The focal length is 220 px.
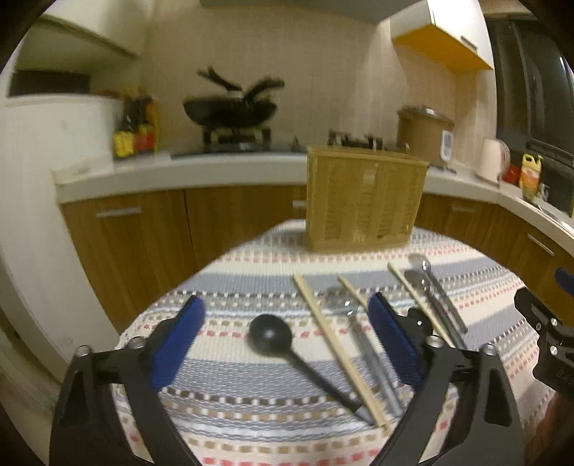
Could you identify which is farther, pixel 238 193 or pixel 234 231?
pixel 234 231

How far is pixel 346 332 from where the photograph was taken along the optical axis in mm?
199

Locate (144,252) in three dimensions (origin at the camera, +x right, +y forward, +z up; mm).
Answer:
(-344, 454, -36)

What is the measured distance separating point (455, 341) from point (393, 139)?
110.5 cm

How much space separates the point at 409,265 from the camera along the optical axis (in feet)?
0.962

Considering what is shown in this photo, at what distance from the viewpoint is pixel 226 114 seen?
51.9 centimetres

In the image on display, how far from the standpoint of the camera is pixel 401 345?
0.070 meters

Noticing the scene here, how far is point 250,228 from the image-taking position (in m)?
0.473

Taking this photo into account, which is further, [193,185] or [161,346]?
[193,185]

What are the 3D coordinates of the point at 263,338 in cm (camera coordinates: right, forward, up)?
(-2.0, 17.8, -8.8)

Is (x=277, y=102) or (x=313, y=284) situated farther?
(x=277, y=102)

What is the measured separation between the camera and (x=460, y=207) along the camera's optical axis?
0.548m

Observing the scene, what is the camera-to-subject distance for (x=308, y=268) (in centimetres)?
29.2

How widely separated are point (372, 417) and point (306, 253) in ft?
0.778

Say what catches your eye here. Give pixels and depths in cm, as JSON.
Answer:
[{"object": "black spoon", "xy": [271, 337], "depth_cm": 17.7}, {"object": "wooden chopstick", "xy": [337, 348], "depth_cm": 18.3}, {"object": "striped tablecloth", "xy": [251, 262], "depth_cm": 30.2}, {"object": "metal utensil", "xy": [373, 358], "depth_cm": 16.9}, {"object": "tall wicker basket", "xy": [362, 201], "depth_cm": 28.3}]

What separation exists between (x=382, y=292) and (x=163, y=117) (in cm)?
104.4

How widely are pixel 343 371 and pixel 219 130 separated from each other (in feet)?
2.255

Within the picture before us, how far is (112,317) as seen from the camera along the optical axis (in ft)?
1.765
